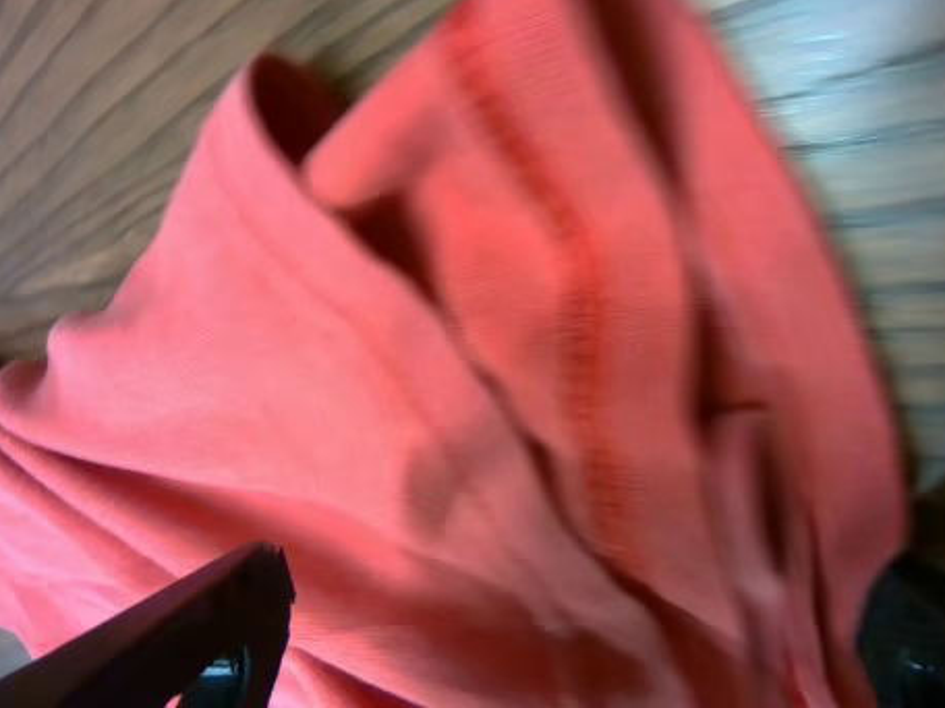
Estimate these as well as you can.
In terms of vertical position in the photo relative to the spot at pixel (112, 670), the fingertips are further up.
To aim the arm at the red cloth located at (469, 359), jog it 1.6 cm to the left and 2.4 cm up.
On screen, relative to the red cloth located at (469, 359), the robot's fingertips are lower.
